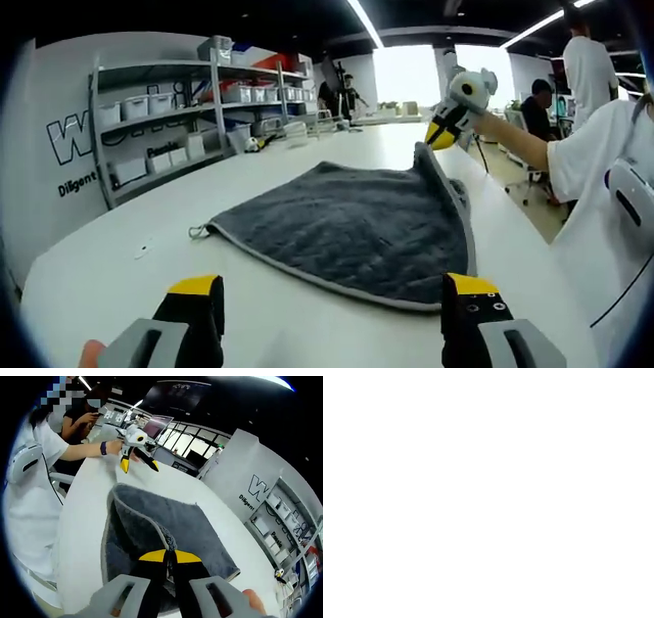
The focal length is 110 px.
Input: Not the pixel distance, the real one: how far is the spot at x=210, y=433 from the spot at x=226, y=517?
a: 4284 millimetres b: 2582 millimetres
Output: a
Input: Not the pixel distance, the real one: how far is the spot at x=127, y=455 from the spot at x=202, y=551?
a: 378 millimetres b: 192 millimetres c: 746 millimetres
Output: a
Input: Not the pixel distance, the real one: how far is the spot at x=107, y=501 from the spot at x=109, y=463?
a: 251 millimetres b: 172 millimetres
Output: a
